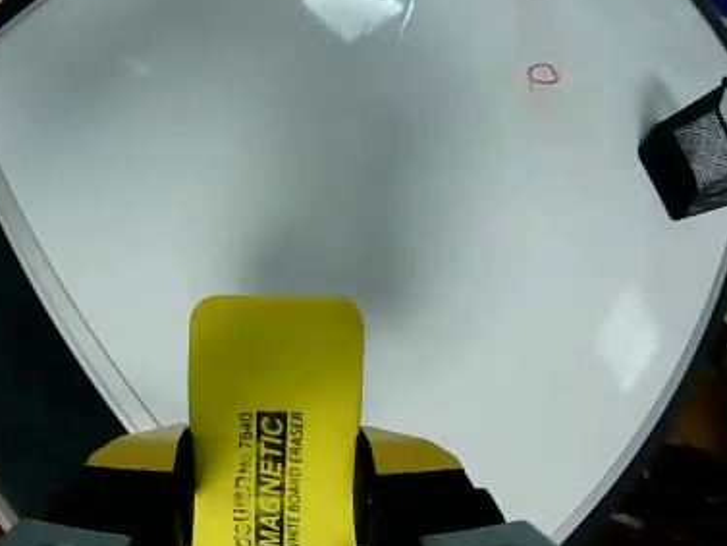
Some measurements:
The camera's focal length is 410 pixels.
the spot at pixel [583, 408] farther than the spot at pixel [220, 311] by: 14.1 cm.
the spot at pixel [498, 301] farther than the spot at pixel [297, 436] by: 13.5 cm.
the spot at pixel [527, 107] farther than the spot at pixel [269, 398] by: 15.8 cm.
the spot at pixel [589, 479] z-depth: 23.9 cm.
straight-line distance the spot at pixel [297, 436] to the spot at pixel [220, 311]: 3.9 cm.
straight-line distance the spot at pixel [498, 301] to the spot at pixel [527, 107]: 13.9 cm.
